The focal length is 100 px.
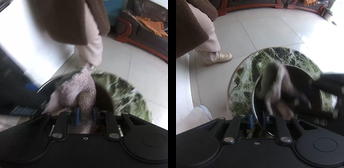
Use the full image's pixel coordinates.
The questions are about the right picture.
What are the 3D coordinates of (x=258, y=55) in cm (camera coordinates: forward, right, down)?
(23.9, -0.4, -7.2)

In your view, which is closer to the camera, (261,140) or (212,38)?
(261,140)

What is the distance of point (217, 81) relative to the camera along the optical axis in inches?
27.37

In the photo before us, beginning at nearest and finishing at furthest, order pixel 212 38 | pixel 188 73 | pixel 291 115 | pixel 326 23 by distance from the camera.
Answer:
1. pixel 291 115
2. pixel 212 38
3. pixel 188 73
4. pixel 326 23

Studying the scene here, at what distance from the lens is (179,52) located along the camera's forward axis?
27.5 centimetres

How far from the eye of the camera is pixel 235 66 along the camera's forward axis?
0.76m

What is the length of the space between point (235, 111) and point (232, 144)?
13.4cm

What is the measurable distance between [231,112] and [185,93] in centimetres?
58.9

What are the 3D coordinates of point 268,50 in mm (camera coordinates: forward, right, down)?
(249, 22, -89)

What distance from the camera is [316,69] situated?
0.813 feet

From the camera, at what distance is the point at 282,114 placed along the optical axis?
14.8 centimetres

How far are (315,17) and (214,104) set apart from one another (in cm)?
220.5

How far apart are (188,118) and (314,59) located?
1163 mm

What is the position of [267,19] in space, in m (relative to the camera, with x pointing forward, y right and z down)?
(1.059, 0.101, -0.841)

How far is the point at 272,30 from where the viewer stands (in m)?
0.97

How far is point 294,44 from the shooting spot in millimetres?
928

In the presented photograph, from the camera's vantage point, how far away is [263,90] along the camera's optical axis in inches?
6.01

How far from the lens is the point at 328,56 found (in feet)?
3.10

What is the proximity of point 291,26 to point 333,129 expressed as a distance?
4.266 feet

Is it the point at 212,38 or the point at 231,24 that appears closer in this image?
the point at 212,38

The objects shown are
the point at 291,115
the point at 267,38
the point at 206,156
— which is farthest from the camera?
the point at 267,38

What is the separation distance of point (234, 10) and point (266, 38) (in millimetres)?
831
